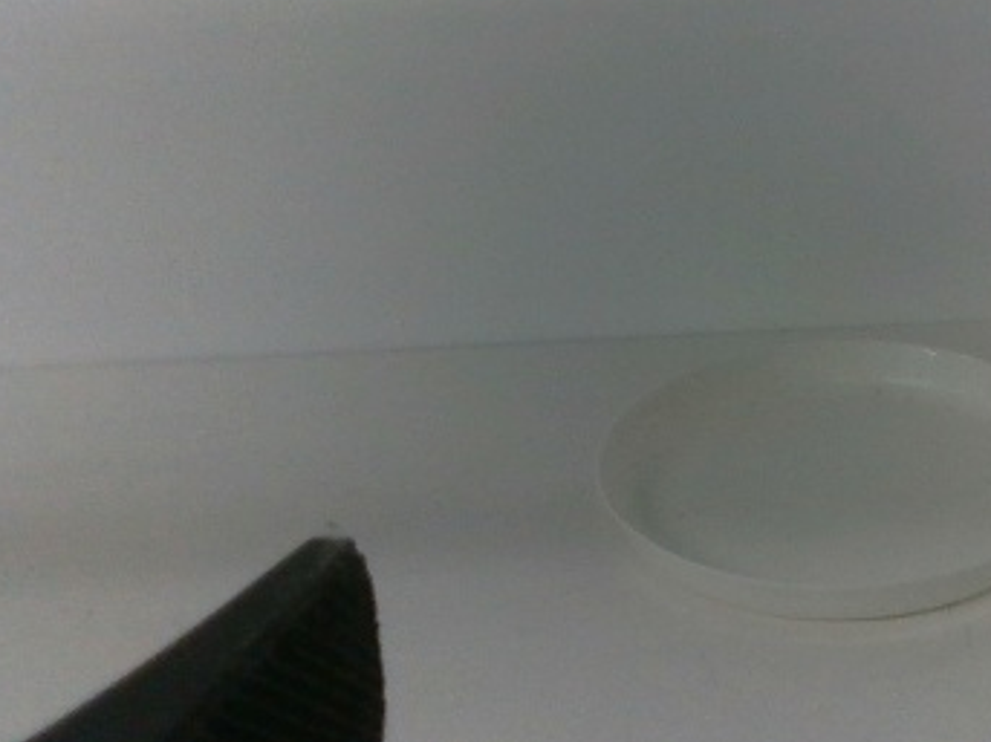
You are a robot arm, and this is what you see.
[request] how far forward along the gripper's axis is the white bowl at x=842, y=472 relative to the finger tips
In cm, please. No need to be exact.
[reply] 36 cm
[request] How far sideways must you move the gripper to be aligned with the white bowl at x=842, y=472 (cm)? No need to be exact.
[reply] 5 cm to the right
